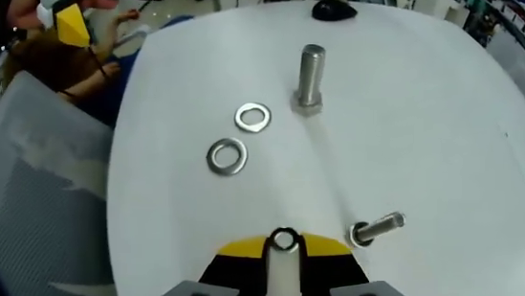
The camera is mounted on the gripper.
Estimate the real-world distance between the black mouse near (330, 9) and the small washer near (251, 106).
Close to 271 millimetres.
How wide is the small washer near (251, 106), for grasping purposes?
Something like 35 millimetres.
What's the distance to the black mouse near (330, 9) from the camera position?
The camera is 307 millimetres from the black mouse near (330, 9).
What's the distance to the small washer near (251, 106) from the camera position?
Estimated at 202 millimetres.
